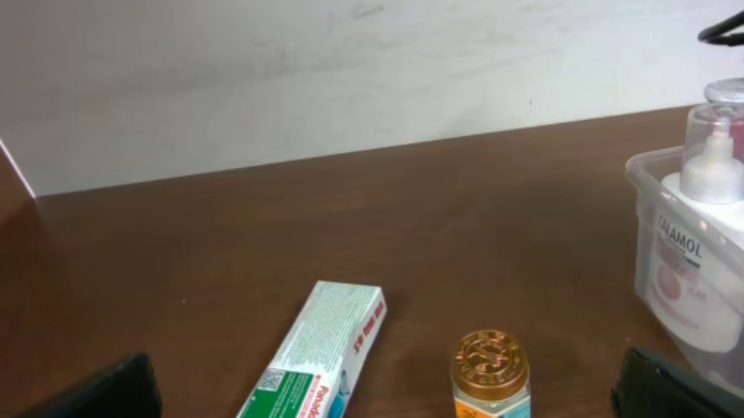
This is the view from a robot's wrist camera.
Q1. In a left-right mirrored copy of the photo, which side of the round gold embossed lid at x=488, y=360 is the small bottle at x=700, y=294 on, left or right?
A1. left

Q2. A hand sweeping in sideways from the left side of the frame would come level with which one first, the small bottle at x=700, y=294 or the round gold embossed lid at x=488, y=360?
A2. the round gold embossed lid

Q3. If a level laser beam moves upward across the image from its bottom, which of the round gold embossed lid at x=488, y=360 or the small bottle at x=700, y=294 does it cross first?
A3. the round gold embossed lid

